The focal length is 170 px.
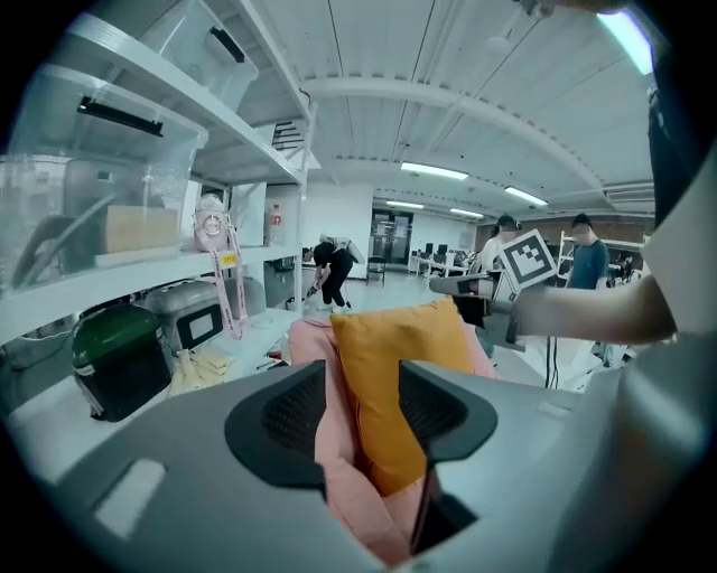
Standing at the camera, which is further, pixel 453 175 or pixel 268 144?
pixel 453 175

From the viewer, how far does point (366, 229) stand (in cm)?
456.8

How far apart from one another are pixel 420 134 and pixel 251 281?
118.05 inches

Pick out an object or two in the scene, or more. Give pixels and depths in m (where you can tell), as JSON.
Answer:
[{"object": "cushion", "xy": [385, 335]}, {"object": "pink cloth", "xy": [309, 335], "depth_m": 0.397}]

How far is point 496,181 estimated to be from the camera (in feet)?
9.401

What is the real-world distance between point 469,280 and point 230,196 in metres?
1.439

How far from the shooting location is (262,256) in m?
0.629

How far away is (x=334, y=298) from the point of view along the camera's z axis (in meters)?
2.551

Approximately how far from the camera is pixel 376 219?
490.6 centimetres

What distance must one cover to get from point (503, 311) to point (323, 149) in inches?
140.73

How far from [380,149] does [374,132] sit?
1.737ft

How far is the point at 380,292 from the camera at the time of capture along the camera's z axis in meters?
3.824

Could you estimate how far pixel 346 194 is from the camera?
14.212 ft

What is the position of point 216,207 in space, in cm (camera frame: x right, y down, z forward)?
(-43.6, -21.8, 39.1)

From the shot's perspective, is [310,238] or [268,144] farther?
[310,238]

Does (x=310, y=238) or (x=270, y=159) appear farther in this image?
(x=310, y=238)

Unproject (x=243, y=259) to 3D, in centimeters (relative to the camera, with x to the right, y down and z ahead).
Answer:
(-40.5, -7.2, 50.8)

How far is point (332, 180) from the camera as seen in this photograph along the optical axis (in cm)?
421.8
